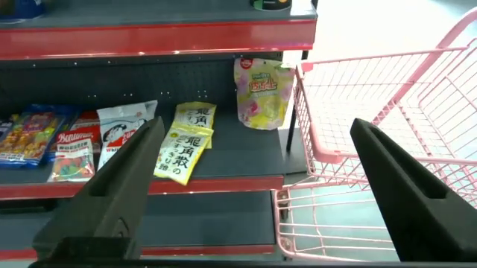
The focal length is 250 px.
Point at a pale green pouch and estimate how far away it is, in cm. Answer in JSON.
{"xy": [261, 93], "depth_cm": 70.9}
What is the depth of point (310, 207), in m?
1.062
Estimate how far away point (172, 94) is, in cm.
81.6
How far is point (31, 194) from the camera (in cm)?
67.7
